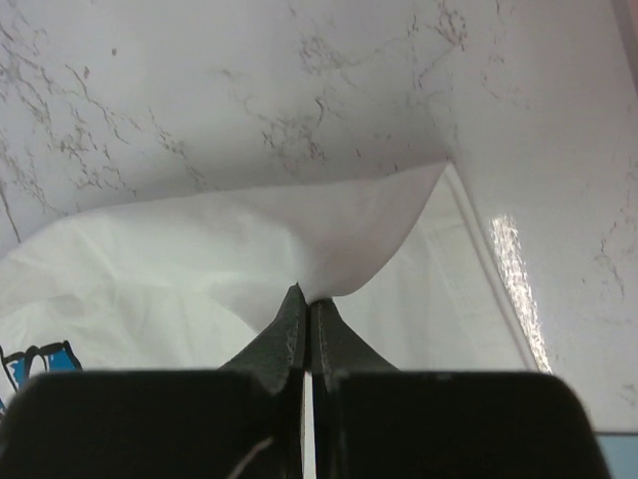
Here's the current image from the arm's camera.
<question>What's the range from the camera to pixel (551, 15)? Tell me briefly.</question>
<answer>Looking through the camera, pixel (551, 15) is about 17.3 cm away.</answer>
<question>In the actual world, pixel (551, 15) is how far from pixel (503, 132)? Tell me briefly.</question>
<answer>Pixel (551, 15) and pixel (503, 132) sit about 5.1 cm from each other.</answer>
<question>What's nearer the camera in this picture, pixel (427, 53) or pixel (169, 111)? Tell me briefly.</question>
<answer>Between pixel (427, 53) and pixel (169, 111), the one that comes first in depth is pixel (427, 53).</answer>
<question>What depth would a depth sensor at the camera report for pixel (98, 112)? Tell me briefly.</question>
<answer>Pixel (98, 112) lies at roughly 26.3 cm from the camera.</answer>
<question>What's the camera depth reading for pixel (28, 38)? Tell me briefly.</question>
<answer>In this image, the depth of pixel (28, 38) is roughly 27.0 cm.</answer>
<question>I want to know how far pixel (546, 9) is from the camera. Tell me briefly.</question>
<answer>The distance from the camera to pixel (546, 9) is 17.3 cm.</answer>
